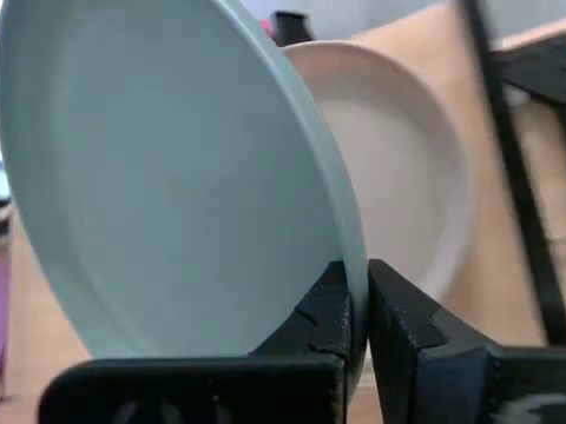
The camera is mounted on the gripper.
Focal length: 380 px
<question>Checking: how far is point (53, 65) from my camera right now?</question>
<answer>16.0 cm from the camera.</answer>
<question>Using depth, how far is point (498, 134) from point (81, 185)?</question>
<answer>Straight line: 30.5 cm.</answer>
<question>For this image, determine the depth of point (191, 210).</question>
<answer>Point (191, 210) sits about 14.6 cm away.</answer>
<question>I need to know if point (522, 270) is closer than 50 cm to the camera. Return a boolean.</question>
<answer>True</answer>
<question>Distance of point (191, 210) relative to point (65, 286)?</question>
<answer>Approximately 8.5 cm.</answer>
<question>Between point (67, 18) and point (498, 134), what's closest to the camera?</question>
<answer>Point (67, 18), I think.</answer>
<question>distance camera point (81, 185)</question>
<answer>The camera is 17.8 cm from point (81, 185).</answer>
<question>Estimate how far from the lens point (65, 286) is.</question>
<answer>Estimated at 18.6 cm.</answer>
